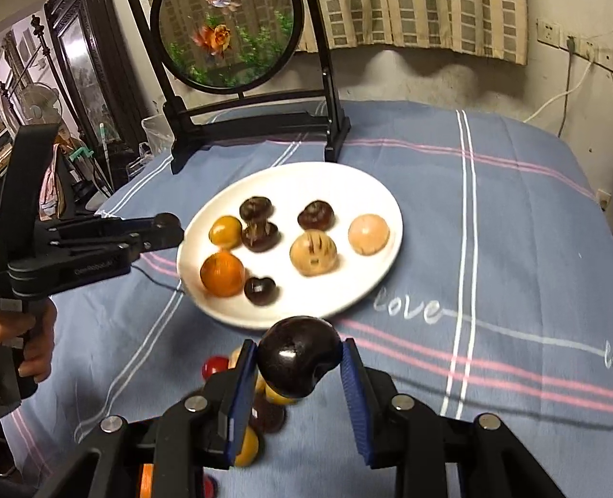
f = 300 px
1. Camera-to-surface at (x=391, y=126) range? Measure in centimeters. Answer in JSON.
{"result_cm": 49.4}
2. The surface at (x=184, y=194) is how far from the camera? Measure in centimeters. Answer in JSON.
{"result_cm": 48.2}
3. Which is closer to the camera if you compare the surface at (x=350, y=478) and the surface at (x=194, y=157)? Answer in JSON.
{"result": "surface at (x=350, y=478)"}
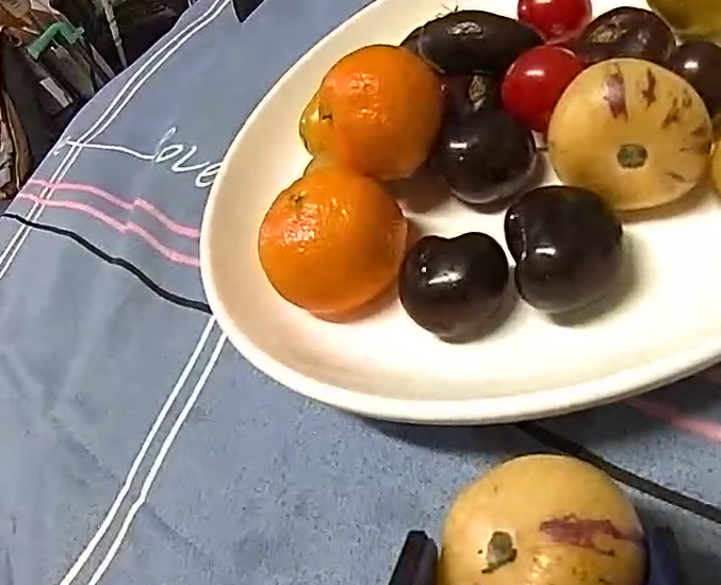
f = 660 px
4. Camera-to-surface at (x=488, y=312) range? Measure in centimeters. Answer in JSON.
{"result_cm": 17.4}
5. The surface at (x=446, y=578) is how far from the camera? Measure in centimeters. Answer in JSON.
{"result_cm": 10.8}
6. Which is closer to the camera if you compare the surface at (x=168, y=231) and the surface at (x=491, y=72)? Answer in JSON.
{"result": "surface at (x=491, y=72)"}
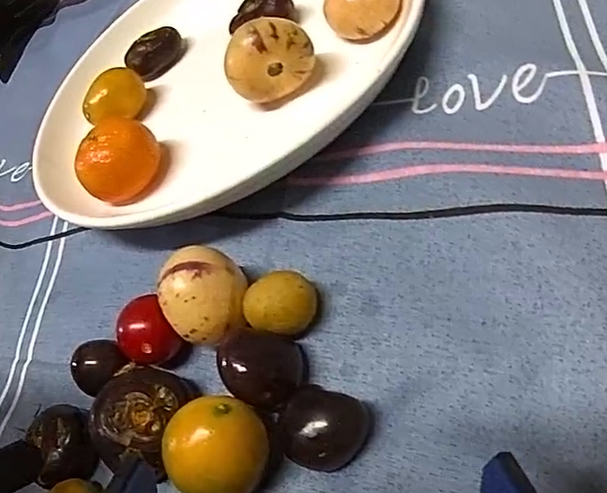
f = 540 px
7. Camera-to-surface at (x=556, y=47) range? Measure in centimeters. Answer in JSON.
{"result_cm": 22.6}
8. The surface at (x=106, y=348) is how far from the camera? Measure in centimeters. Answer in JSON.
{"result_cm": 22.5}
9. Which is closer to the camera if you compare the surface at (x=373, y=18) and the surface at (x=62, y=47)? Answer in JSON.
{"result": "surface at (x=373, y=18)"}
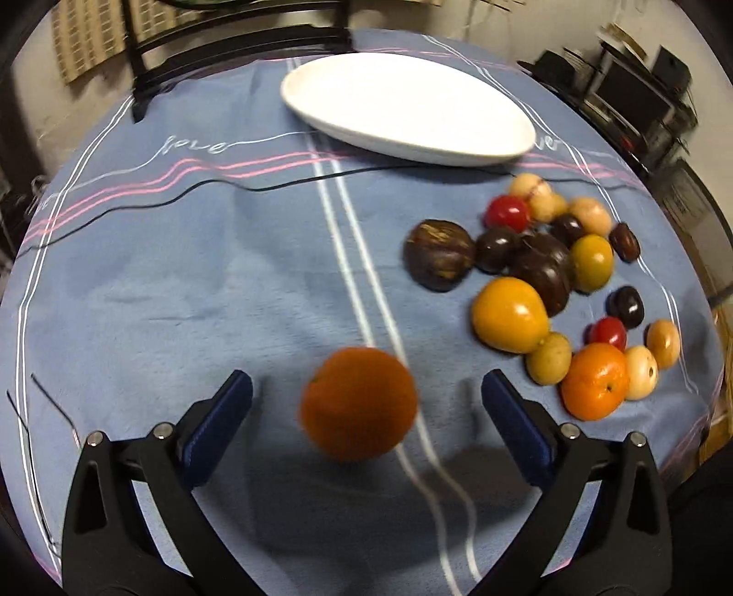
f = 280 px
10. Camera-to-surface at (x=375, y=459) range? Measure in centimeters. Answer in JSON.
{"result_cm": 11.0}
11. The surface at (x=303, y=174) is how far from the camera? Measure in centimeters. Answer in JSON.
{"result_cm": 19.1}
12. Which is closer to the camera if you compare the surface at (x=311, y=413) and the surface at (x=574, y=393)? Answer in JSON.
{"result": "surface at (x=311, y=413)"}
